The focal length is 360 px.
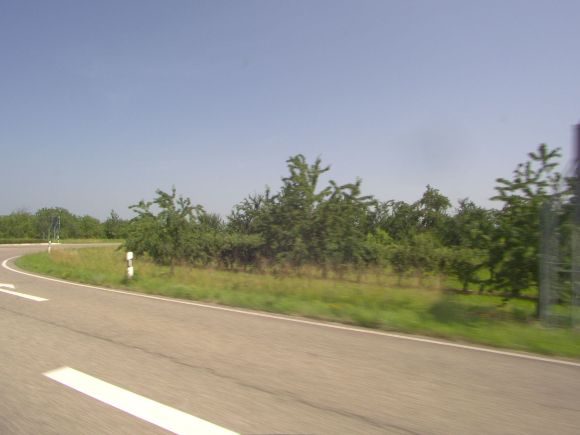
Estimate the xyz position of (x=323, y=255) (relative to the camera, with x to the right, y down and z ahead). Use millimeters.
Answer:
(1456, 1596, 15830)

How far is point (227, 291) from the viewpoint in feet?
29.2

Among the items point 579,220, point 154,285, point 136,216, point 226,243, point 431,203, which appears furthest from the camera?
point 431,203

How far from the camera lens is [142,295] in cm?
895

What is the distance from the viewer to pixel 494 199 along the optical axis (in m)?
14.4

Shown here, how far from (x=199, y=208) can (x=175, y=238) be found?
2.29 meters

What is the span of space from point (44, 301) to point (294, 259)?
33.0 ft

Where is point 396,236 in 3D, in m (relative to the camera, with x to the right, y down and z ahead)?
(10.15, 1.73, 34.41)

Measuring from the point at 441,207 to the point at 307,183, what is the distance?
27.0 meters

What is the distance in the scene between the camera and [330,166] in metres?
18.7

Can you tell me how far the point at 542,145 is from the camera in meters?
13.7

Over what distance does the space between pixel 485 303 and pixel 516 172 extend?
688 centimetres

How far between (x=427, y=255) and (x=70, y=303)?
62.5 feet

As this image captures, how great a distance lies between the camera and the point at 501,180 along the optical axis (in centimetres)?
1475

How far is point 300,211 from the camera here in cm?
1764

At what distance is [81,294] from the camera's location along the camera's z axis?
8.81 metres

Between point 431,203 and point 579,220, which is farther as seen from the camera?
point 431,203

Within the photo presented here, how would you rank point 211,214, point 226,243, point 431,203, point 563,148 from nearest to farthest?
point 563,148
point 226,243
point 431,203
point 211,214

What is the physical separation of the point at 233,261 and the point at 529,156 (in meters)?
19.4

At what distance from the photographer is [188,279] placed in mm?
11320

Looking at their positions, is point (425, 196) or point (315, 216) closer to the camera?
point (315, 216)

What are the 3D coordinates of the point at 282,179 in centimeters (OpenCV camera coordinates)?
(-42, -196, 1925)
